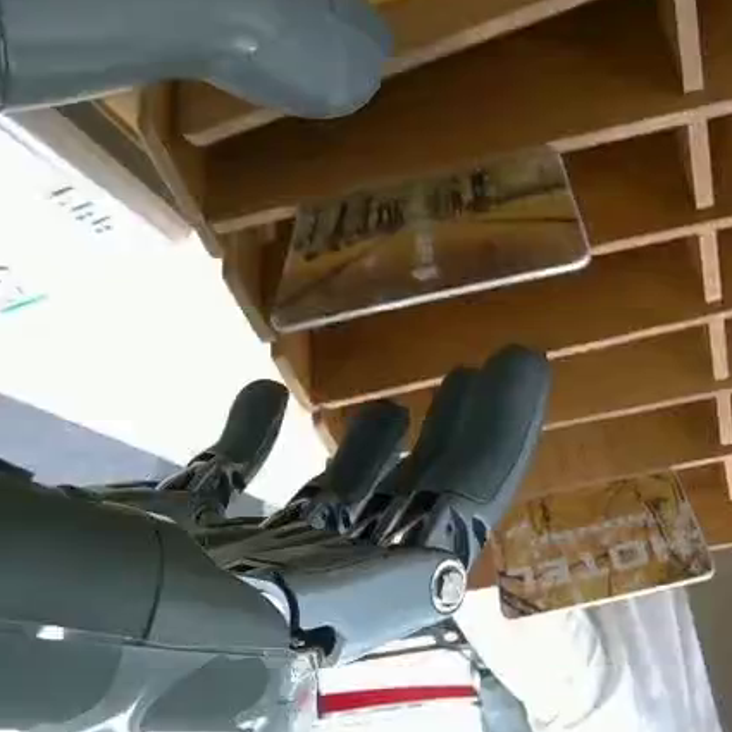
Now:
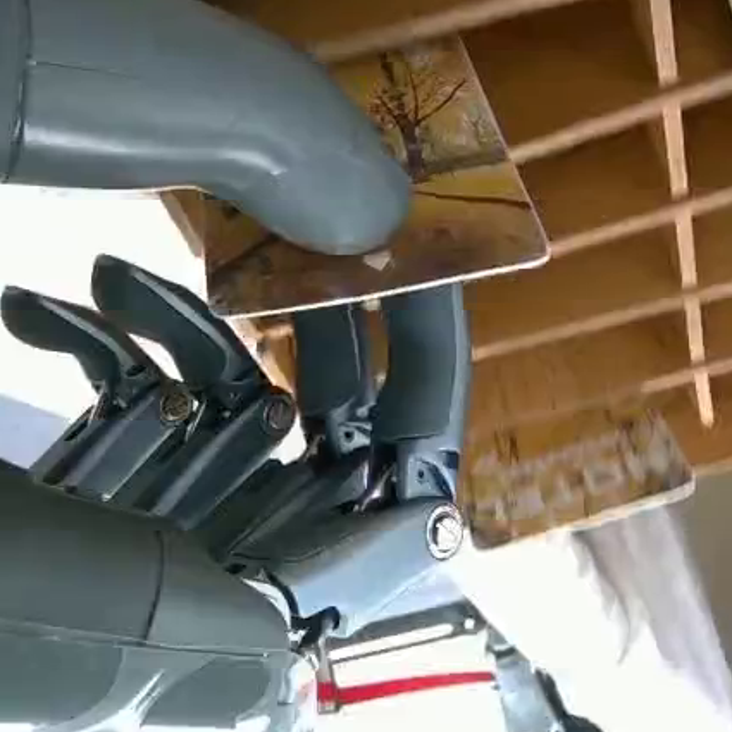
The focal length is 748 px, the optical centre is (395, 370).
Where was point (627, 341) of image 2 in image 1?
[660, 428]
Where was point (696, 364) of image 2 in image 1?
[725, 449]
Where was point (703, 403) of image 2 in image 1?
out of view
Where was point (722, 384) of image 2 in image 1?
out of view
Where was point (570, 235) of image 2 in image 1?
[611, 331]
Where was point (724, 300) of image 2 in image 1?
out of view
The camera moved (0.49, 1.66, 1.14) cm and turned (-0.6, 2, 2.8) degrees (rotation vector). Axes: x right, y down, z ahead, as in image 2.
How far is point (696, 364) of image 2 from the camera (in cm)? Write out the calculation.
Same point in image 1: (725, 449)
Lens distortion: small
With the camera's turn undone = (725, 449) rotated by (0.6, -2, -2.8) degrees = (697, 425)
Parallax in y = 425 - 364 = 61 px
Pixels from centre = 425 - 370 = 55 px
Depth = (focal length * move down - pixels from centre * move ahead) / parallax = (748 * 1.66 - 55 * 1.14) / 61 = (1241.68 - 62.7) / 61 = 1178.98 / 61 = 19.3 cm
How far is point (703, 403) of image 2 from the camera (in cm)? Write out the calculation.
Same point in image 1: out of view, so can't triangulate
Estimated depth: about 20.3 cm
